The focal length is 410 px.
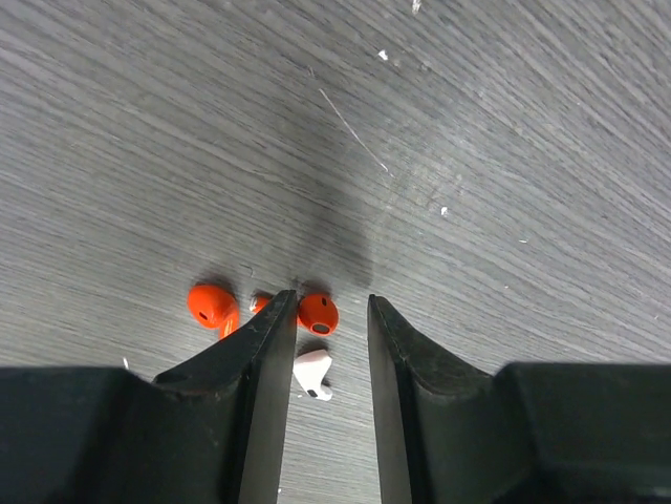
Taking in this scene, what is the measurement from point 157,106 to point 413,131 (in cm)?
7.5

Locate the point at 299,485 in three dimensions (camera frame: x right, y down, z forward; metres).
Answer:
(-0.021, 0.132, 0.233)

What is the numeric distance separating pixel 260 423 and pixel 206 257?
7.7 cm

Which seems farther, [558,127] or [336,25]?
[558,127]

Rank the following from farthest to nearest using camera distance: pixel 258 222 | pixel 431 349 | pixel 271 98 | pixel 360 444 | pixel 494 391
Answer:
pixel 360 444, pixel 258 222, pixel 271 98, pixel 431 349, pixel 494 391

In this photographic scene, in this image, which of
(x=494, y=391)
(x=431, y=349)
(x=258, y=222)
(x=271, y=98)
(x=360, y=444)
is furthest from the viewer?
(x=360, y=444)

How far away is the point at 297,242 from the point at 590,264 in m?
0.12

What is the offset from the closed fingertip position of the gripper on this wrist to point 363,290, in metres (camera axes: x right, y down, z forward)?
(0.013, -0.003, 0.009)

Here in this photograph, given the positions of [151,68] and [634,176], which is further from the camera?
[634,176]

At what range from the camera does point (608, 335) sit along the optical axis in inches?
7.54

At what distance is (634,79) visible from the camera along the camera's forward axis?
12.5 cm

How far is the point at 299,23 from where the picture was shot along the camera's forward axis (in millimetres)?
107

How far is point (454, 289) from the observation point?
164mm

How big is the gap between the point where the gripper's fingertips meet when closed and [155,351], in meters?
0.07

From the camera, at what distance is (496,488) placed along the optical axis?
0.04 m

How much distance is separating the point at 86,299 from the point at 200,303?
0.04 metres

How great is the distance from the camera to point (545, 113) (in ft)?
0.42

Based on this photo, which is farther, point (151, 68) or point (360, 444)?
point (360, 444)

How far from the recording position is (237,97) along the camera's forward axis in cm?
11.5

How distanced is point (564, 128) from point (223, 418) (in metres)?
0.13

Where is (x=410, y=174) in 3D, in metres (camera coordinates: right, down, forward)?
(0.024, -0.026, 0.135)

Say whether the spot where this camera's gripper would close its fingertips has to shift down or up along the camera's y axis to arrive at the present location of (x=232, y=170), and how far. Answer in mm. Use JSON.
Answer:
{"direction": "up", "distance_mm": 43}

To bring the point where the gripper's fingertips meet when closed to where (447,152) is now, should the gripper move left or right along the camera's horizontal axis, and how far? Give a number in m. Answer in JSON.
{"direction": "right", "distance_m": 0.038}

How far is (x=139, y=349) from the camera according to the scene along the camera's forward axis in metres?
0.16

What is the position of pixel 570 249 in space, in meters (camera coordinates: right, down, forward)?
(0.092, -0.002, 0.160)

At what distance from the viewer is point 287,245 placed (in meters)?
0.14

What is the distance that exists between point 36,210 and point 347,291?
10.6cm
